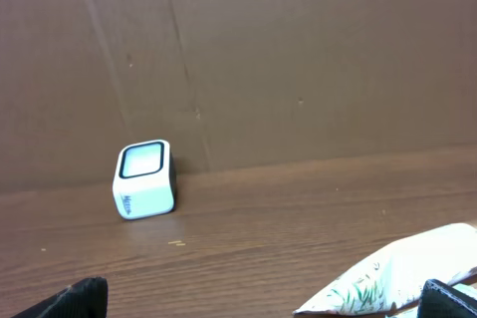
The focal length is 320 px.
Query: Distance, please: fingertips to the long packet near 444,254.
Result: 26.3 centimeters
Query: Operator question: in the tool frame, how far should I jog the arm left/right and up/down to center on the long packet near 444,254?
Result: right by 16.7 centimeters, then down by 11.5 centimeters
